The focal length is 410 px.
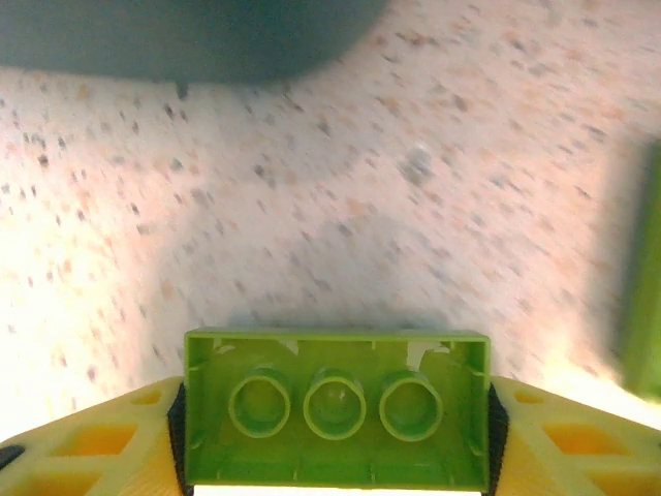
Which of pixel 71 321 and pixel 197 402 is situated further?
pixel 71 321

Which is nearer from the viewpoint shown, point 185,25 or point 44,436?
point 44,436

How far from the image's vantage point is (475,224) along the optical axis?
4.04 inches

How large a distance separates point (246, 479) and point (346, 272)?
51 mm

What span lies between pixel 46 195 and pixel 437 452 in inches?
4.49

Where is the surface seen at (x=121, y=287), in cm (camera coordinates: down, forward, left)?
(0.9, 10.4, 5.5)

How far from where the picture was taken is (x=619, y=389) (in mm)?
101

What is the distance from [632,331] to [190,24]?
133 millimetres

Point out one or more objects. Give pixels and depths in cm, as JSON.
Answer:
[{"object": "table", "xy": [362, 197], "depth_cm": 10.3}, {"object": "green lego", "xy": [336, 406], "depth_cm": 8.4}, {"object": "teal container", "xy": [187, 35], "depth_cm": 10.1}]

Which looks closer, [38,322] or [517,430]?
[517,430]

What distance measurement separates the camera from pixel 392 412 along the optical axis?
84mm

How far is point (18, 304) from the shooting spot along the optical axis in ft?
0.344

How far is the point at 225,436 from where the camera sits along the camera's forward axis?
0.085m

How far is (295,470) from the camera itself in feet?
0.268

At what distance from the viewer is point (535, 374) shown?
0.334 ft

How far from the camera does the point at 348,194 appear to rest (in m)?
0.103

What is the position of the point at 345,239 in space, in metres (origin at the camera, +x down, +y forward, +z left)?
(-0.003, 0.103, -0.003)

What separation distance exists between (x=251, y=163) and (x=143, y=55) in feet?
0.126
